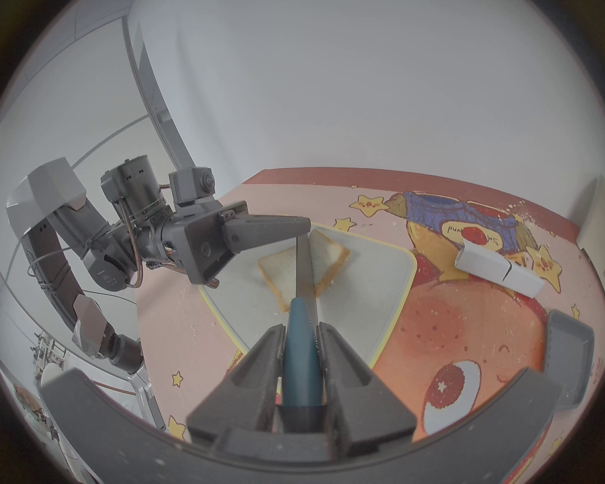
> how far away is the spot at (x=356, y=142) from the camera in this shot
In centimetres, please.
35.0 cm.
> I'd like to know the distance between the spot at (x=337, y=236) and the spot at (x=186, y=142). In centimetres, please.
134.6 cm.
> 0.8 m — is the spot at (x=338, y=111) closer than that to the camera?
Yes.
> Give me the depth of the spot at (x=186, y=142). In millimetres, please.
917 mm.
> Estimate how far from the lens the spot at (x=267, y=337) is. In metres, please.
0.075 m.
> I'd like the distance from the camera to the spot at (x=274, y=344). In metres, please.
0.071 m.
